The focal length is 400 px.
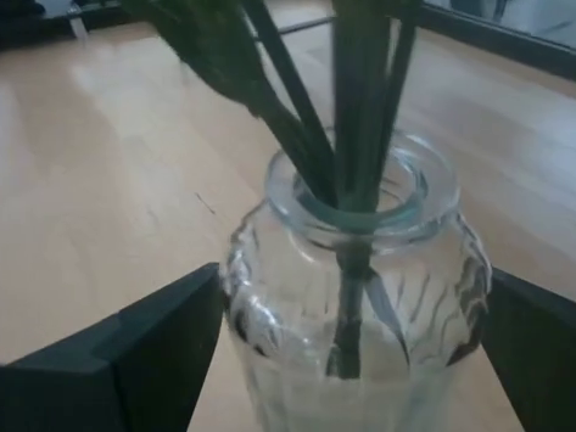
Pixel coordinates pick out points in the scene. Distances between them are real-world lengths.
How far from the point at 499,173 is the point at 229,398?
0.629ft

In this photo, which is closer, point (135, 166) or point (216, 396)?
point (216, 396)

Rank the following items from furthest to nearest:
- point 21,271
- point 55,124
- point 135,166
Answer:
point 55,124 → point 135,166 → point 21,271

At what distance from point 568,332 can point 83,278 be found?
185mm

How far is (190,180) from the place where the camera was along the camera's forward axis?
234 mm

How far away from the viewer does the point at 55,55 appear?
0.383 m

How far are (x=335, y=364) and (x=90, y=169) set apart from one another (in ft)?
0.695

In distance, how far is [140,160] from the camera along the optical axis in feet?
0.824

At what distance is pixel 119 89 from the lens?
325 millimetres

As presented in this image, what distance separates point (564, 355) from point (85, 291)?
0.178 metres

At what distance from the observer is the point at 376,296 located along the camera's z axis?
88 millimetres

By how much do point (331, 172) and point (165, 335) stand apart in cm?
4.5

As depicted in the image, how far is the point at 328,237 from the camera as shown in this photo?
8.6 centimetres

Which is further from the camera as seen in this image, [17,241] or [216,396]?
[17,241]

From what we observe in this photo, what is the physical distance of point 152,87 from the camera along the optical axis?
327mm

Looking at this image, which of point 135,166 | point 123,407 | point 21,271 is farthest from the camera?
point 135,166

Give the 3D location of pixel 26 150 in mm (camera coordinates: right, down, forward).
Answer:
(-169, -43, 266)

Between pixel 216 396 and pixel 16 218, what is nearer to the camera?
pixel 216 396

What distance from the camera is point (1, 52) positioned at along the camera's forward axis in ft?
1.275

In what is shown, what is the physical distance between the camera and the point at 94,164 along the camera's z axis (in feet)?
0.820

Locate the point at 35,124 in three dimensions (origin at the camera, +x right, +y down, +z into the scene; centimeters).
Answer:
(-17.7, -6.4, 28.9)

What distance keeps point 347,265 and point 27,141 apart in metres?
0.270

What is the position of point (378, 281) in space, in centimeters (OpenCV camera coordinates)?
(2.0, 1.5, 8.8)
